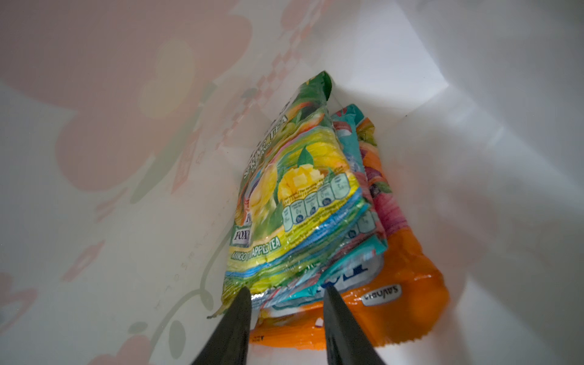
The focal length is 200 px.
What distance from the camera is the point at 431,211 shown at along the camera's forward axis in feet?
0.502

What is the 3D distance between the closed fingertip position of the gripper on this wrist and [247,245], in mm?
71

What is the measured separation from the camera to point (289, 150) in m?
0.154

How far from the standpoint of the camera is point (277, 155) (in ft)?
0.536

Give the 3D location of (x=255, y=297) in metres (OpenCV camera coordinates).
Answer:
(-0.022, 0.074, 0.139)

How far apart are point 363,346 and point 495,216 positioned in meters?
0.129

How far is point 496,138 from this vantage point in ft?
0.443

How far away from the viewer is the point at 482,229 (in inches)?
5.15

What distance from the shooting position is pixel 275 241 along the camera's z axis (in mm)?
138

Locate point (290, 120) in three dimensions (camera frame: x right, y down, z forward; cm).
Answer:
(0.2, -4.8, 17.5)

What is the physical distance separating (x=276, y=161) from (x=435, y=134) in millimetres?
127

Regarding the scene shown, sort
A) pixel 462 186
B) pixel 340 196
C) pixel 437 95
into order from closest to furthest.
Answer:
pixel 340 196 < pixel 462 186 < pixel 437 95

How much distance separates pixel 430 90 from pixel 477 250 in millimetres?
117

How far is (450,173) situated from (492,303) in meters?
0.078

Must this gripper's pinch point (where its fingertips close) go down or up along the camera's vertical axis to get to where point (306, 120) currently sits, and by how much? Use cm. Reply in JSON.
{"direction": "up", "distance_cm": 9.5}

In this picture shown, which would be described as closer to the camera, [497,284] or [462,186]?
[497,284]

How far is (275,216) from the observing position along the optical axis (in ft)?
0.469

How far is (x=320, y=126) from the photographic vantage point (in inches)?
5.84

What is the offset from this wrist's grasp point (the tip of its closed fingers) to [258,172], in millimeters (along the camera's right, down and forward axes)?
(-25, -57, 87)

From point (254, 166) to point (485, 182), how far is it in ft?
0.581

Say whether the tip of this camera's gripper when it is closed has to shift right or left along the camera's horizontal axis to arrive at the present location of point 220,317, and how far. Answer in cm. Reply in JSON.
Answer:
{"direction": "left", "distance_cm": 5.9}

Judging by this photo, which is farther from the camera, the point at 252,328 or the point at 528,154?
the point at 252,328

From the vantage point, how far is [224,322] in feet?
0.233

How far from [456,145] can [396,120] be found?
5.0 cm

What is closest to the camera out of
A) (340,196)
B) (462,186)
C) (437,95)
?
(340,196)

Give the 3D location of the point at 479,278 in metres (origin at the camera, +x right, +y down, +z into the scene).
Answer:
(0.119, 0.057, 0.127)
